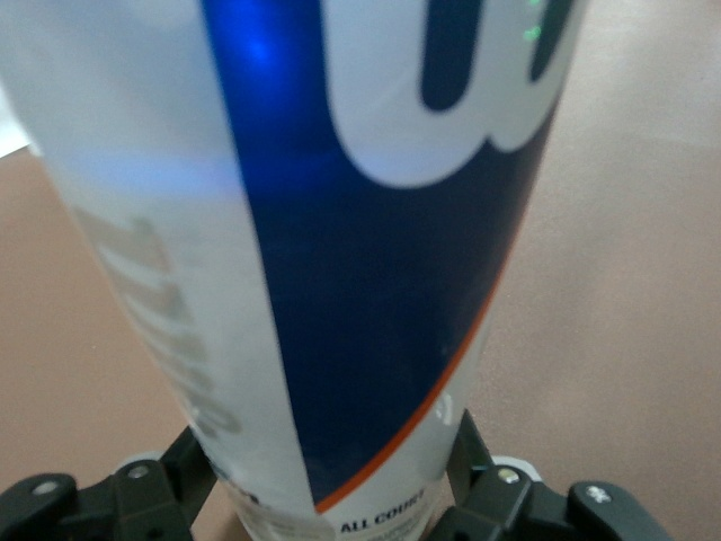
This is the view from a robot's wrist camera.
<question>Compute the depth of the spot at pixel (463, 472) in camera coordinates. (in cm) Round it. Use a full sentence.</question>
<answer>From the lens, the spot at pixel (463, 472) is about 13 cm away.</answer>
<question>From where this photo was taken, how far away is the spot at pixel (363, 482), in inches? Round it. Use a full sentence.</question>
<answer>The spot at pixel (363, 482) lies at roughly 4 in from the camera.</answer>
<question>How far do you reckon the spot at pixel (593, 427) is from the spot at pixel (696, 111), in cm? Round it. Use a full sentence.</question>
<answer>The segment joining the spot at pixel (593, 427) and the spot at pixel (696, 111) has a length of 35 cm.</answer>
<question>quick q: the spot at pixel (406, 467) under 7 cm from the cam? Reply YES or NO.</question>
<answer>NO</answer>
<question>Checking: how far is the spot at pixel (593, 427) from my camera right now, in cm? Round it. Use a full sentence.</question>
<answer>The depth of the spot at pixel (593, 427) is 19 cm.</answer>
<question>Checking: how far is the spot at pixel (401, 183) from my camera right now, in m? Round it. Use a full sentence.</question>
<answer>Measured from the camera, the spot at pixel (401, 183) is 0.06 m away.</answer>
